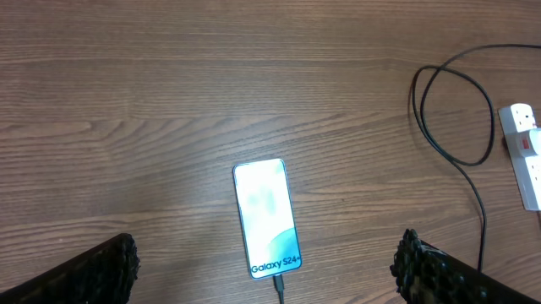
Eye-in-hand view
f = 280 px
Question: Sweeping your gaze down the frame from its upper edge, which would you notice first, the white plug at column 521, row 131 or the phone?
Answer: The white plug.

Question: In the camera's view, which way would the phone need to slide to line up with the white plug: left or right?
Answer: Right.

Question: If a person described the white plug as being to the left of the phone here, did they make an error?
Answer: Yes.

